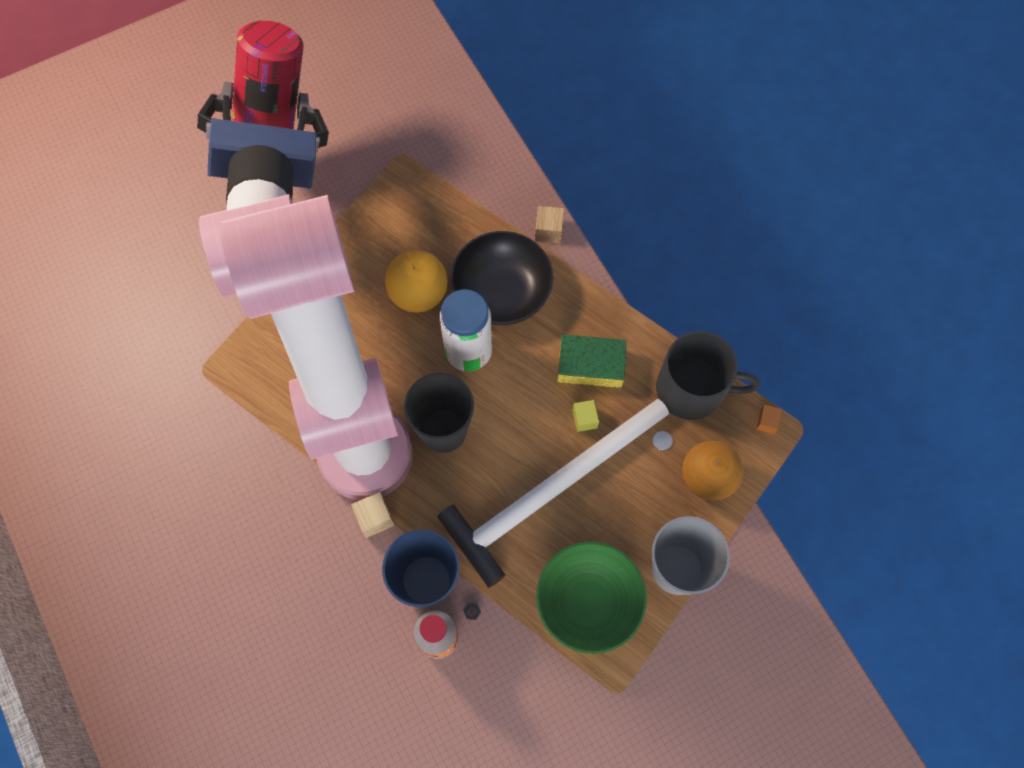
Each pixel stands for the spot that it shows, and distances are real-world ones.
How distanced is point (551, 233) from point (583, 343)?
172 millimetres

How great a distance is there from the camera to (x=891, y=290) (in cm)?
230.5

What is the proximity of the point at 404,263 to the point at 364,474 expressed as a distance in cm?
28.1

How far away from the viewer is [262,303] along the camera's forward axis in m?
0.930

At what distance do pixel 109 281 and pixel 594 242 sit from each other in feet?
3.917

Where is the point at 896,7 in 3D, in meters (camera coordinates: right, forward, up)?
(0.956, 2.565, 0.936)

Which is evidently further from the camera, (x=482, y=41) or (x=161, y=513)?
(x=482, y=41)

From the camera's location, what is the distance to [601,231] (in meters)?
2.351

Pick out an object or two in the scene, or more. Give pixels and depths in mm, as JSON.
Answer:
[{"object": "jar", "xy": [267, 74], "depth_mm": 1257}, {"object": "mug", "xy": [699, 375], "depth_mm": 1376}]

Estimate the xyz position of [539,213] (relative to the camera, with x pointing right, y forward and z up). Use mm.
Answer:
(38, 1423, 235)

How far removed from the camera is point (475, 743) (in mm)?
1225

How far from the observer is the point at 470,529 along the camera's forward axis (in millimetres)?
1287

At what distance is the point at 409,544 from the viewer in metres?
1.238

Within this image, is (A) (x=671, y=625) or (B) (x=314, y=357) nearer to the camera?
(B) (x=314, y=357)

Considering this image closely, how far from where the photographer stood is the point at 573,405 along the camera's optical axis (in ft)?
4.402

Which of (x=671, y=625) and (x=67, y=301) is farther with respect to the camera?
(x=67, y=301)

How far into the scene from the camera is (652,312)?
89.94 inches

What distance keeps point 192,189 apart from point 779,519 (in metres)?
1.325
